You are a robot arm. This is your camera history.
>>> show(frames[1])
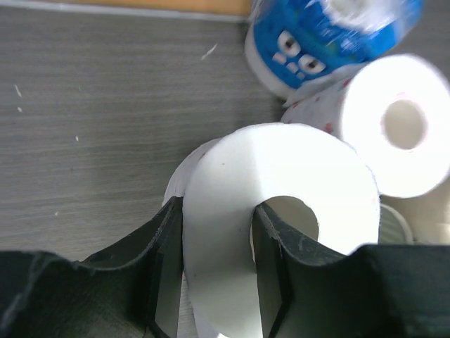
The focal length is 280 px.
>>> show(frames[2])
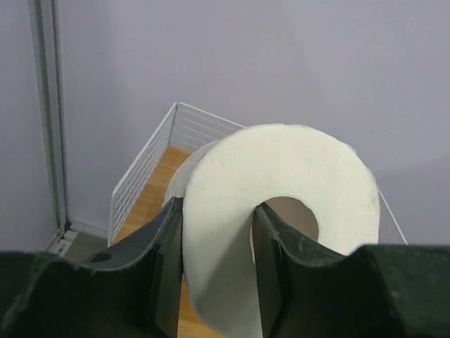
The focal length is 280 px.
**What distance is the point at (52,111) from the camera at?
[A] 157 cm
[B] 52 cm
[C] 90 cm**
[B]

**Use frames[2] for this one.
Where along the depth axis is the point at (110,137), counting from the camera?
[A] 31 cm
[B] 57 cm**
[B]

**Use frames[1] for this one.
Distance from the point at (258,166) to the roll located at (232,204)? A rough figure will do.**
2 cm

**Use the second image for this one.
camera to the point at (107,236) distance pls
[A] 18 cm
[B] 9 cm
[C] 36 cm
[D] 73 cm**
[D]

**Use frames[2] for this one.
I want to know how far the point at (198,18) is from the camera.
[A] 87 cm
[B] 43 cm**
[B]

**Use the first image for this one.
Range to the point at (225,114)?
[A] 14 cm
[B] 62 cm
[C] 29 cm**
[C]

